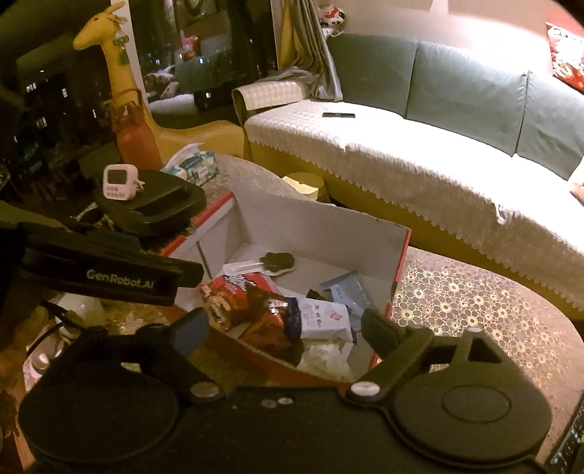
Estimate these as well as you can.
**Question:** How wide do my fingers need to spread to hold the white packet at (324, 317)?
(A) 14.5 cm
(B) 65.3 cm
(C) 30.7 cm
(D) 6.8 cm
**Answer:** (D) 6.8 cm

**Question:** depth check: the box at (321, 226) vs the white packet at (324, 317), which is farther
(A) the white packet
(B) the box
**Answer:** (B) the box

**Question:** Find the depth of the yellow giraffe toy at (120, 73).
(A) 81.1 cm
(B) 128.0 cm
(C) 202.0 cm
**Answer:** (A) 81.1 cm

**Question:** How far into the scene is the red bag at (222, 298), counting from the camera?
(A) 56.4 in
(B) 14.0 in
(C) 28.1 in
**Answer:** (B) 14.0 in

